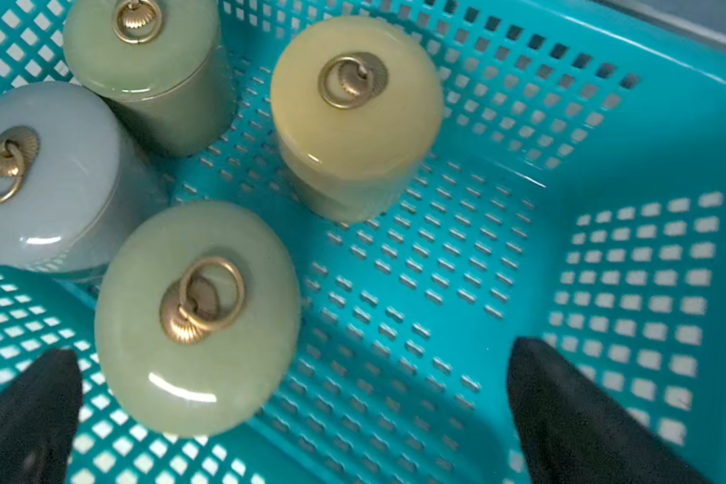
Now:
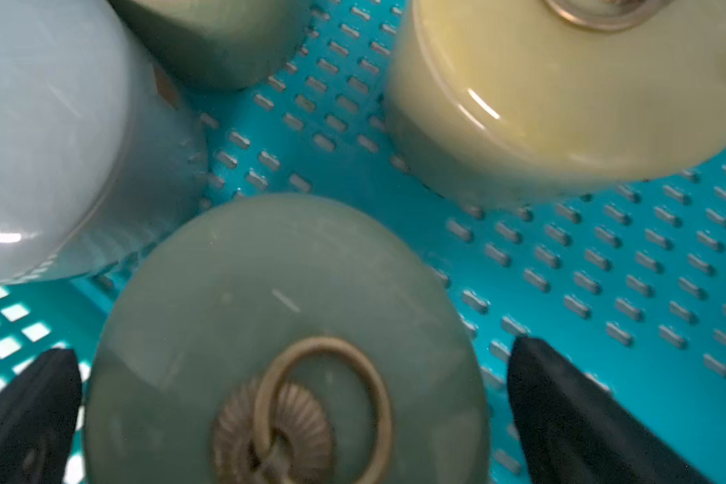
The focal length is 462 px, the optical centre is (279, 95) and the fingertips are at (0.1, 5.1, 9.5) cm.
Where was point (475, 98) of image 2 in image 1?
[303, 151]
